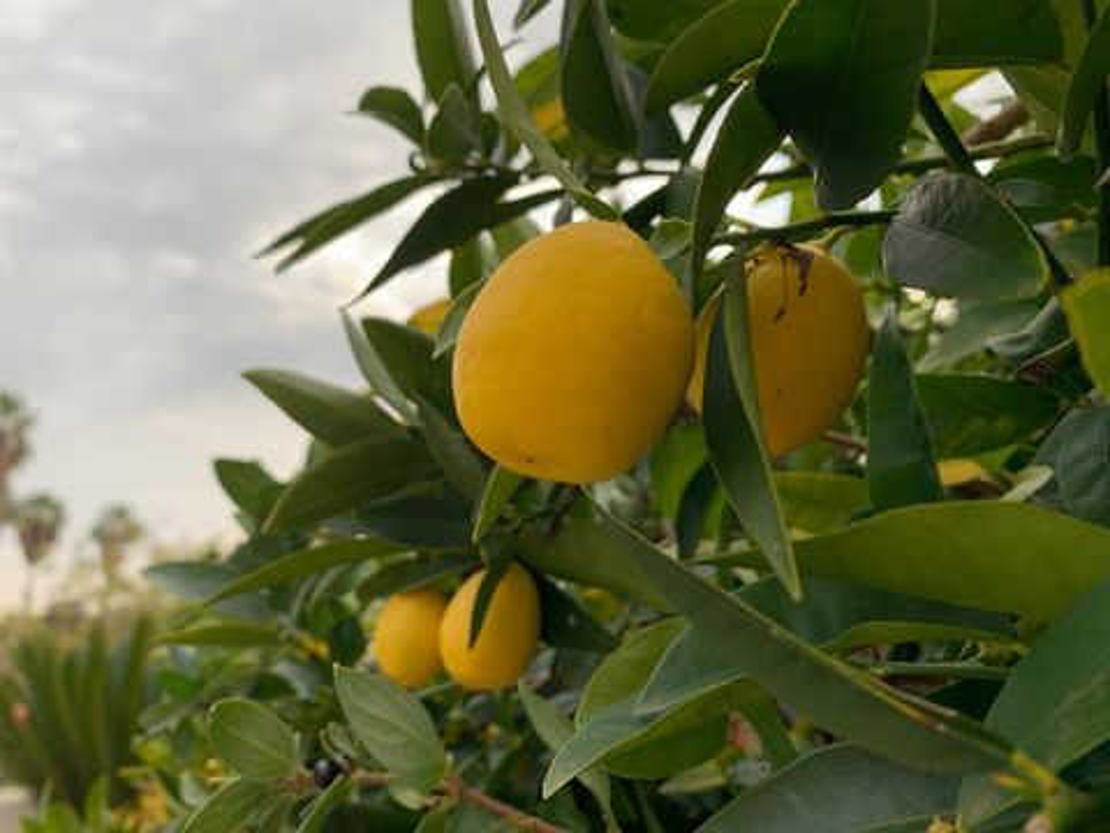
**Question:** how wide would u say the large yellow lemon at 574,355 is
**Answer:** 0.060 meters

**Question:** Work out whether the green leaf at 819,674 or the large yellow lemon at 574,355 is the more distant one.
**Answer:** the large yellow lemon

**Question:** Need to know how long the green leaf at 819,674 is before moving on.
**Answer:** 0.101 meters

